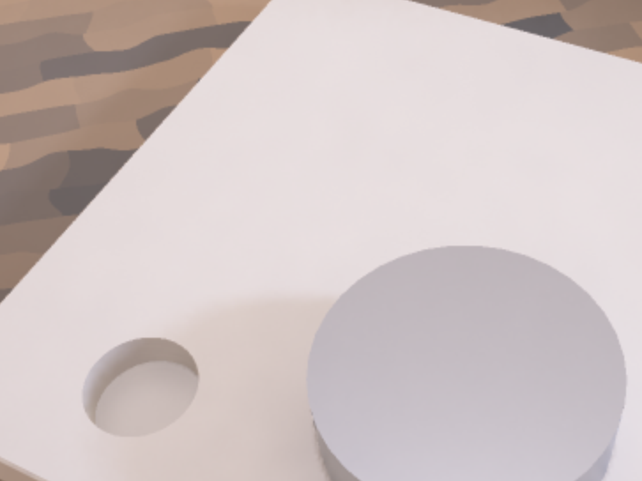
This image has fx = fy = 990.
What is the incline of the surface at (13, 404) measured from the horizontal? 0°
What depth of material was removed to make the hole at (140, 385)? 0.3 inches
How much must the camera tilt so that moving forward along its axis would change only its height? 41°
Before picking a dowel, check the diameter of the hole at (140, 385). 0.7 inches
